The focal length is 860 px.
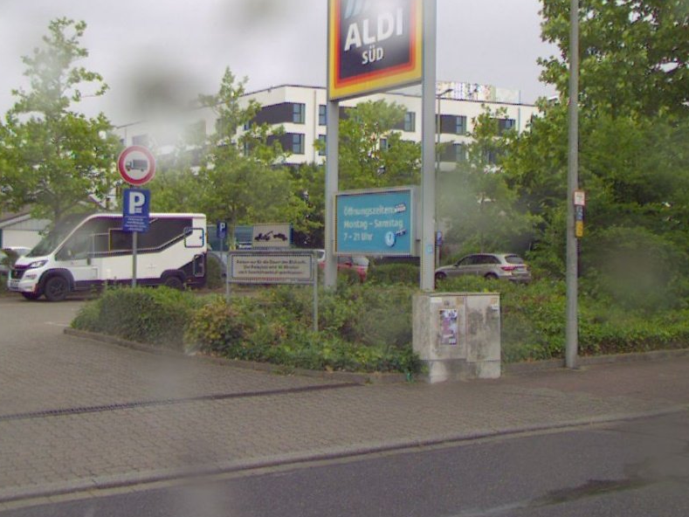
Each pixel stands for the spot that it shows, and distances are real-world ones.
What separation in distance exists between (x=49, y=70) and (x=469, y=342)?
872 inches

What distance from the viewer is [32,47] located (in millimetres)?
29449

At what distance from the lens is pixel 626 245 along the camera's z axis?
16.2 metres

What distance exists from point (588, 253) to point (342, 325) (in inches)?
261

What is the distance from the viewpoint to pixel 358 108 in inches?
1540

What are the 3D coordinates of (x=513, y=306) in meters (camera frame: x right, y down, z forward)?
(2.51, 0.70, 13.44)

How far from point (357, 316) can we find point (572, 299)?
3507 mm

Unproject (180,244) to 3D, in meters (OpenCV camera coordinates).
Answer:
(-5.42, -0.46, 27.80)

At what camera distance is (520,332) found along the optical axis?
12490 millimetres

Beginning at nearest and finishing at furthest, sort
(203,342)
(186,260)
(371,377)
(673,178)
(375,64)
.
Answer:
(371,377) → (203,342) → (375,64) → (673,178) → (186,260)

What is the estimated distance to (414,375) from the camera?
34.4 feet

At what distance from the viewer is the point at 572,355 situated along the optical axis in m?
12.3

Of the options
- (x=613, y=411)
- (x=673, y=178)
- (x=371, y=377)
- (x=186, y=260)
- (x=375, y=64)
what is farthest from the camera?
(x=186, y=260)

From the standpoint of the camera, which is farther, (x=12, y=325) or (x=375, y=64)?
(x=12, y=325)

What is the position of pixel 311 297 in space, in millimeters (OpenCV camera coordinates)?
(-461, 500, 11517)

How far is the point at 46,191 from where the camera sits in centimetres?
2840

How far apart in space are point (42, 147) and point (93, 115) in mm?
2387

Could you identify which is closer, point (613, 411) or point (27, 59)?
point (613, 411)

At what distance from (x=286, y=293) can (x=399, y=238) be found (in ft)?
7.76

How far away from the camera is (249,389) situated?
905 cm

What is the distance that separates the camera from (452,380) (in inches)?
411

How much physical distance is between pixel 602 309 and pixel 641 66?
998cm

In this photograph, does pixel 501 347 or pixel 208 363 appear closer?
pixel 208 363
